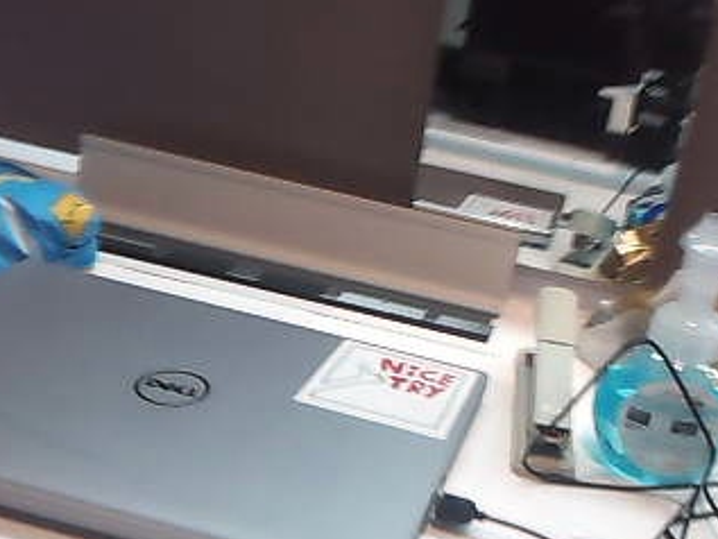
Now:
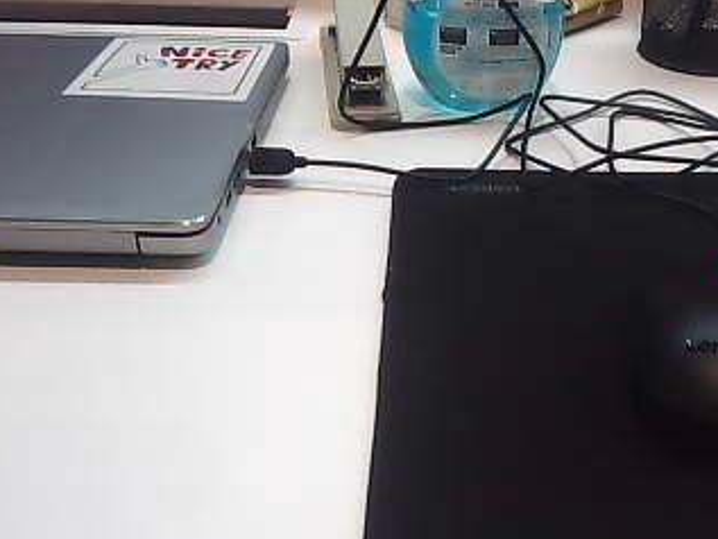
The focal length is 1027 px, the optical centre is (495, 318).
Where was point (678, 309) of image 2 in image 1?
out of view
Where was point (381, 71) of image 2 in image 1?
[566, 432]
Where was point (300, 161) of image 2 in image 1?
[478, 515]
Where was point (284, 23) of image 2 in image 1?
[486, 335]
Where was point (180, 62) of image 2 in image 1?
[395, 380]
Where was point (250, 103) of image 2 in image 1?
[447, 442]
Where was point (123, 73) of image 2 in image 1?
[346, 384]
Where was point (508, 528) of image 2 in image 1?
out of view
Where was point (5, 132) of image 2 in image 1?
[241, 435]
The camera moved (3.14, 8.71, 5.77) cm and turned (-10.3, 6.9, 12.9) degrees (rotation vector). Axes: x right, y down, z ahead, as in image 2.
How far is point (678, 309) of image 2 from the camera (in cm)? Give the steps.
In image 1: out of view, so can't triangulate
Estimated depth ~ 35.4 cm
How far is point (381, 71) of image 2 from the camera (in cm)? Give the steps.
In image 1: (566, 432)
Lens distortion: small
Corrected for the turn = (566, 432) rotated by (10.3, -6.9, -12.9) degrees = (446, 243)
Disparity in y = 243 - 71 = 172 px
Pixels from centre = 243 - 318 = -75 px
Depth = (focal length * move down - pixels from centre * move ahead) / disparity = (1027 * 8.71 - (-75) * 5.77) / 172 = (8945.17 - (-432.75)) / 172 = 9377.92 / 172 = 54.5 cm
